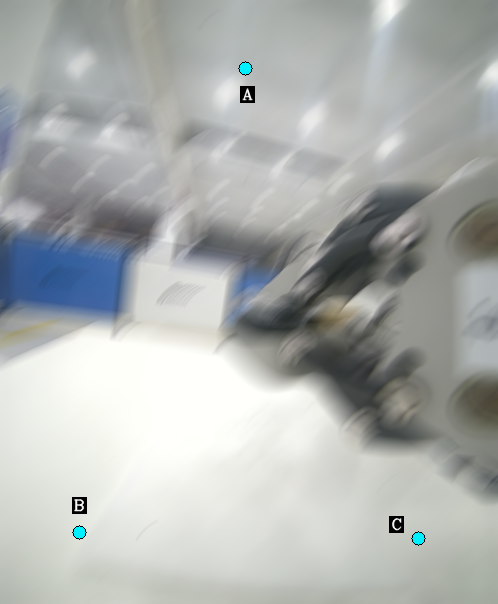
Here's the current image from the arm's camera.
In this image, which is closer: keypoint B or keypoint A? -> keypoint B
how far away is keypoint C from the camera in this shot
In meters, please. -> 0.16 metres
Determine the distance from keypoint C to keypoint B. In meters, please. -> 0.25 metres
